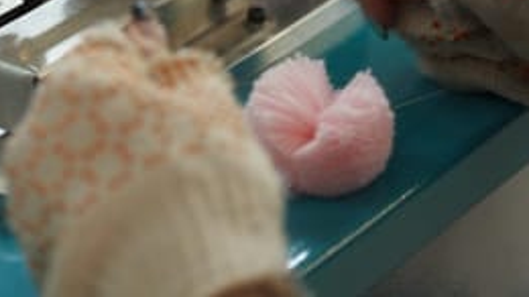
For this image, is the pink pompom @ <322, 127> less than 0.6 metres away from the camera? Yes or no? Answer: no
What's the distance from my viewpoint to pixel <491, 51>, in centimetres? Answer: about 118.3 centimetres
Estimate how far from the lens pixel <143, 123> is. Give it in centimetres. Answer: about 99.7 centimetres
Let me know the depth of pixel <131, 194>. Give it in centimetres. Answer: about 98.7 centimetres
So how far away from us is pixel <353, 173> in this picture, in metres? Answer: about 1.131 metres
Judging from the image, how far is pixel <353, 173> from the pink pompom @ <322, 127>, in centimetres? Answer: about 2.0 centimetres
